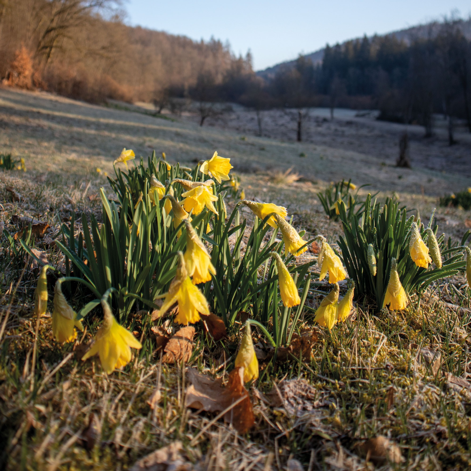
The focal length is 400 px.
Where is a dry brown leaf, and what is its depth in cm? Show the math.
Position in the image: (221, 397)
Endpoints: (188, 376), (254, 418)
Apparent size = √((254 - 188)² + (418 - 376)²) = 78 px
Real size ≈ 7.1 cm
Distance = focal length · real size / apparent size = 400 · 7.1 / 78 = 36.4 cm
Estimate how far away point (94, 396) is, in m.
0.35
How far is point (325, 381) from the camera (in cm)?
42.1
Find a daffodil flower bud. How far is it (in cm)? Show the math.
Position in the image: (247, 356)
Endpoints: (245, 322), (249, 380)
Apparent size = √((249 - 245)² + (380 - 322)²) = 58 px
Real size ≈ 5.3 cm
Distance = focal length · real size / apparent size = 400 · 5.3 / 58 = 36.6 cm
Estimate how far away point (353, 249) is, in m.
0.56
